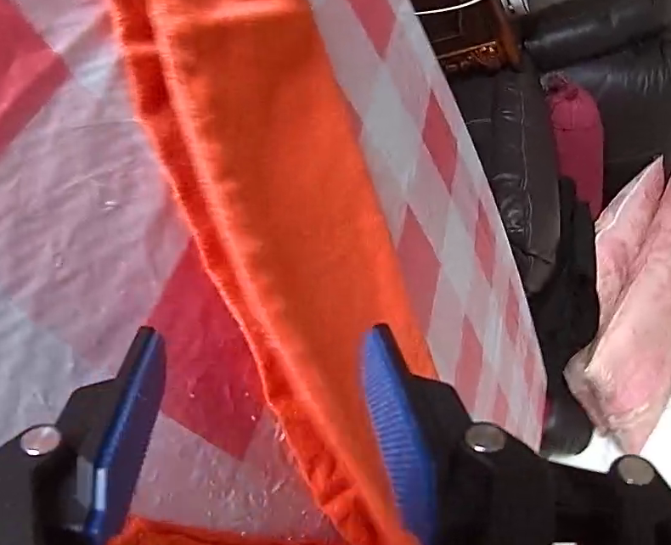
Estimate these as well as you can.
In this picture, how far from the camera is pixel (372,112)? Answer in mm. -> It's roughly 262 millimetres from the lens.
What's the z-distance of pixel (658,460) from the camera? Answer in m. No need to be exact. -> 1.12 metres.
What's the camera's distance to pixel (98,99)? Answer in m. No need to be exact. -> The depth is 0.12 metres.
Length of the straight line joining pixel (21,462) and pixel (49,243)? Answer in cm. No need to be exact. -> Straight line: 6 centimetres.
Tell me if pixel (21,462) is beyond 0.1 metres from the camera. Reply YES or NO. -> NO
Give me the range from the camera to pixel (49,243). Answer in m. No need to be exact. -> Maybe 0.11 metres.
